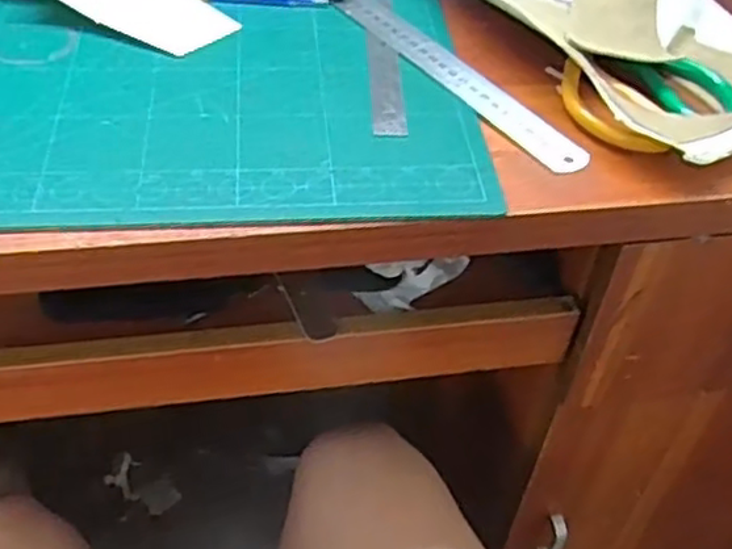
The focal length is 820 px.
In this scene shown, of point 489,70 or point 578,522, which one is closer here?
point 489,70

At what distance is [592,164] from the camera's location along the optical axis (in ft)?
1.542

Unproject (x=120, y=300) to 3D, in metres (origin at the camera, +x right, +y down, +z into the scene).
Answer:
(-0.153, 0.016, 0.514)

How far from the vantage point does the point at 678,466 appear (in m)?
0.702

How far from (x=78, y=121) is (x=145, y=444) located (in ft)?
2.504

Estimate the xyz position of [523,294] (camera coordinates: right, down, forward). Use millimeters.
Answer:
(105, 14, 549)

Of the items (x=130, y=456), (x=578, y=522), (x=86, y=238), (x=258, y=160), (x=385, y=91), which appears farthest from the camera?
(x=130, y=456)

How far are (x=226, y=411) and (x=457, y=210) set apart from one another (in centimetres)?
80.6

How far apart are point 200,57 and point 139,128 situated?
0.080 meters

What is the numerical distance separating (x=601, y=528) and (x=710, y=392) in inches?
7.91

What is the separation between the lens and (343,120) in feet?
1.580

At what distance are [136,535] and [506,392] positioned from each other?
0.607m

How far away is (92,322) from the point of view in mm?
517

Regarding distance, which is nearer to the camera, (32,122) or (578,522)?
(32,122)

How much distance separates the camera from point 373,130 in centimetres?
47.6

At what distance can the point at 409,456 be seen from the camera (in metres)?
0.590

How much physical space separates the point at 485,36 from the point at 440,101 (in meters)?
0.095

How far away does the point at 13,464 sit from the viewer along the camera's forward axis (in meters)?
0.961

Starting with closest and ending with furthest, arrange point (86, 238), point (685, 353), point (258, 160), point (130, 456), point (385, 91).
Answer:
1. point (86, 238)
2. point (258, 160)
3. point (385, 91)
4. point (685, 353)
5. point (130, 456)

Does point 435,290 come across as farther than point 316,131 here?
Yes

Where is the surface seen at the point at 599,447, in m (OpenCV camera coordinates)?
(0.184, 0.136, 0.642)

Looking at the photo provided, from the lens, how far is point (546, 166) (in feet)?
1.538

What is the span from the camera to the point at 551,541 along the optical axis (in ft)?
2.371
